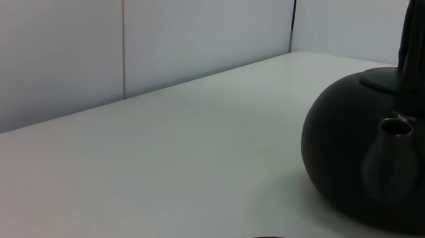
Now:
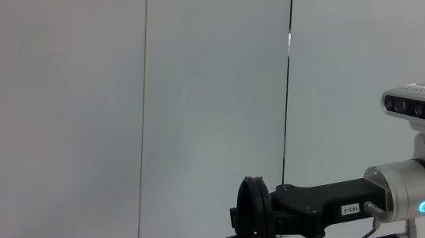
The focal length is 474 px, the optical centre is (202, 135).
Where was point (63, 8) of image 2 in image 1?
out of view
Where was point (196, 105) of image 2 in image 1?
out of view
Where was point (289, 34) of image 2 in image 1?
out of view
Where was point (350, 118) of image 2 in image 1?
out of view
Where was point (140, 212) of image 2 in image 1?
[124, 3]
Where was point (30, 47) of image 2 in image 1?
out of view
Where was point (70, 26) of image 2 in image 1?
out of view
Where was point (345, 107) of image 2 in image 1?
out of view
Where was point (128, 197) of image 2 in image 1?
out of view
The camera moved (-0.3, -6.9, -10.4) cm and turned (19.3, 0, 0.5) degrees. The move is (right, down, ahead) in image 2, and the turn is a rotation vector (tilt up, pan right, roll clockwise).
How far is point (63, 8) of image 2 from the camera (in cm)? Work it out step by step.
Same point in image 1: out of view, so can't triangulate
Depth by eye ≈ 52.5 cm
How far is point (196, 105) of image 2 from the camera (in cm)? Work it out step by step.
Same point in image 1: out of view, so can't triangulate
Depth by eye ≈ 72.7 cm
